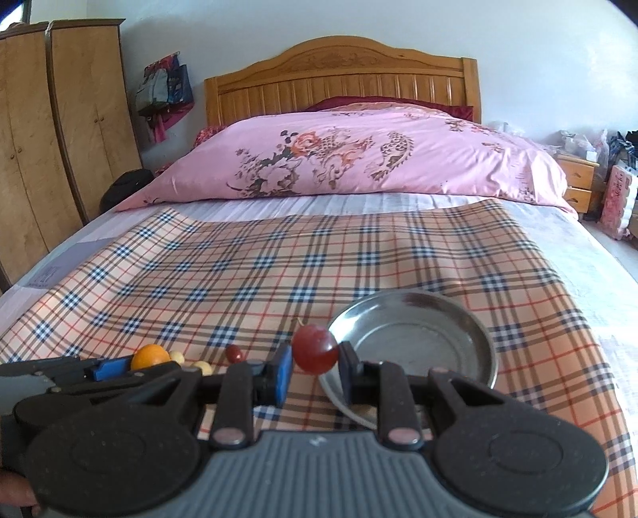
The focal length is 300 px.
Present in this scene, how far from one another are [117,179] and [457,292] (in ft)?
7.854

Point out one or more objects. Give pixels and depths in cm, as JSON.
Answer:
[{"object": "dark red round fruit", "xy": [314, 349], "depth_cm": 13.4}]

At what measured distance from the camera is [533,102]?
142.7cm

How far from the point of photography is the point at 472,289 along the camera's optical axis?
394mm

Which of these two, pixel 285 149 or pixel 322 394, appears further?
pixel 285 149

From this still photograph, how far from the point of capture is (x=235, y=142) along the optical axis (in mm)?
902

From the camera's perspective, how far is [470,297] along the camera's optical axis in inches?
15.12

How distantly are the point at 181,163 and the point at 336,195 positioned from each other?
56.8 centimetres

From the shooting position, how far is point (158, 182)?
965 mm

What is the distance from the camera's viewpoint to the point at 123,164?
192.1 centimetres

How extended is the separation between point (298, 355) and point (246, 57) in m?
2.314

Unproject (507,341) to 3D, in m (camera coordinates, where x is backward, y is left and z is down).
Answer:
(-0.319, -0.241, 0.078)

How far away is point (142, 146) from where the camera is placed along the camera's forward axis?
215.9 cm

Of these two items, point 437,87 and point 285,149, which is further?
point 437,87

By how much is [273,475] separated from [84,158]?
7.912 feet

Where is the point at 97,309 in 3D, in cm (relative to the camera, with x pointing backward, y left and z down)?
(-49.5, 45.9, 6.0)

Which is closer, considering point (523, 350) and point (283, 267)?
point (523, 350)

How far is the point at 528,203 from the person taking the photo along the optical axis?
76.8 centimetres
